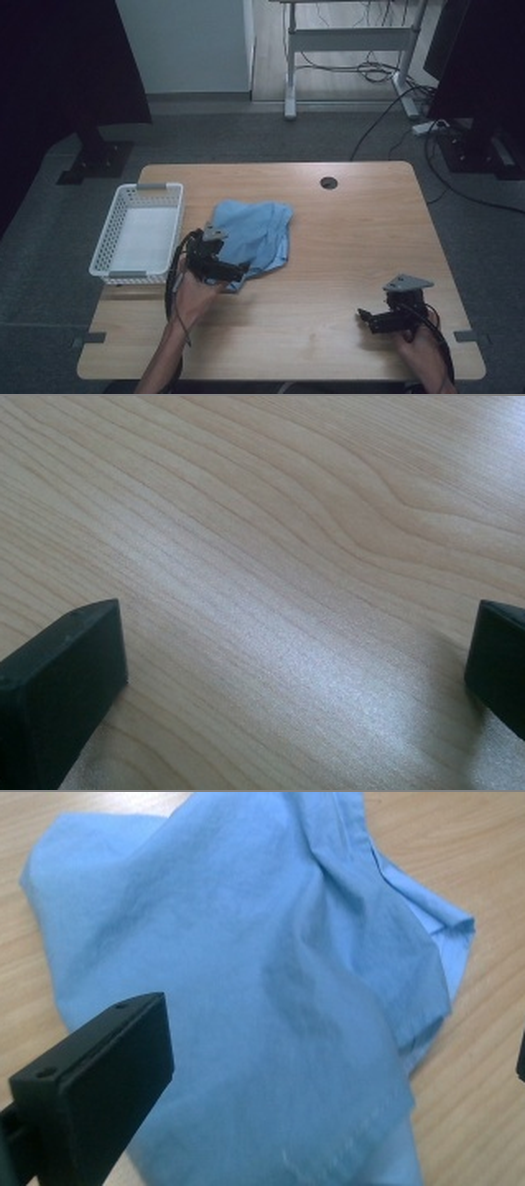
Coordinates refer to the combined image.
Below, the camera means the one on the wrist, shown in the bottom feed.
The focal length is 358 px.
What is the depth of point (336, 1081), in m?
0.14
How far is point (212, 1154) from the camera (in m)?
0.13
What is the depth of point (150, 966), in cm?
16.3
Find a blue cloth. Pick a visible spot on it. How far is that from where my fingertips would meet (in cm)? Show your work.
Where the fingertips would meet: at (342, 1012), depth ≈ 11.4 cm
Blue cloth: at (277, 980), depth ≈ 16.1 cm
Ahead = object depth − fingertip depth = 16.1 − 11.4 = 4.7 cm
Right of the fingertips ≈ -2.5 cm
Down from the fingertips ≈ -1.2 cm
Total distance = √(ahead² + right² + down²) = √(4.7² + (-2.5)² + (-1.2)²) = 5.5 cm
